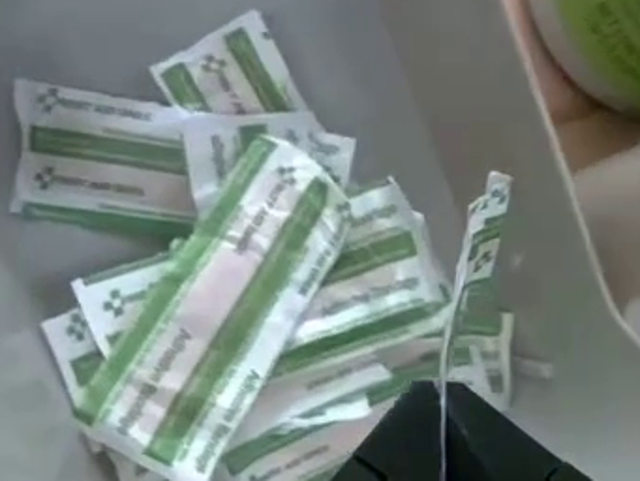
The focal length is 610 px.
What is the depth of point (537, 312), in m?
0.180
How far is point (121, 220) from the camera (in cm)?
16.2
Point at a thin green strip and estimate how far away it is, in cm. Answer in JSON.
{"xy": [273, 100], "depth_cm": 16.4}
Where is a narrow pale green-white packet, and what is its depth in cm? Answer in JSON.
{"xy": [184, 372], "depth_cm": 14.7}
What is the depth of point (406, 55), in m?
0.181
